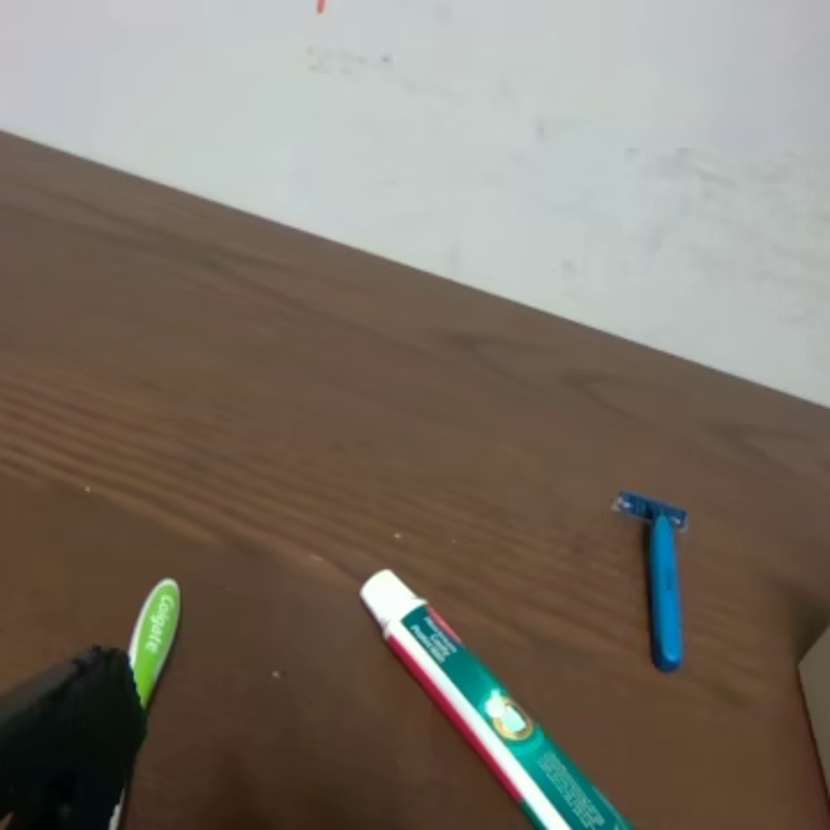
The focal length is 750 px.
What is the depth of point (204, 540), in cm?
31.4
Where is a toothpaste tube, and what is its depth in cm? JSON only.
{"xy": [545, 782], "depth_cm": 25.2}
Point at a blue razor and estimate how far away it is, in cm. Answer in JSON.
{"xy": [662, 515], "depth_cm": 40.3}
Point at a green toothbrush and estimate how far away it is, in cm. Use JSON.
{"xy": [155, 630], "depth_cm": 26.1}
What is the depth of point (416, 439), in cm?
41.8
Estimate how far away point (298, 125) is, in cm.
57.0
